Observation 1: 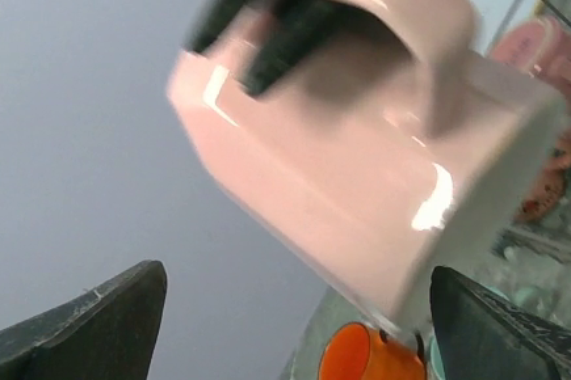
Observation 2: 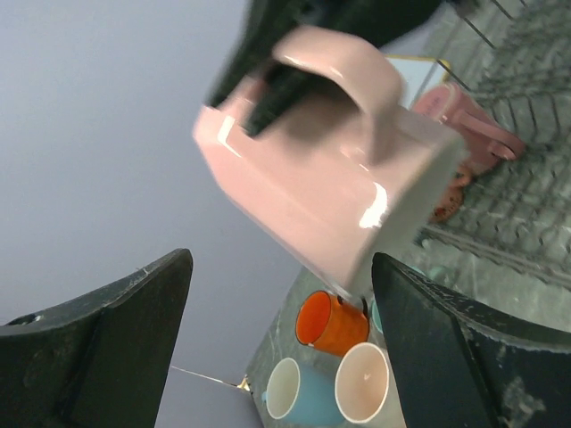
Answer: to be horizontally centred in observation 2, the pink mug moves left.
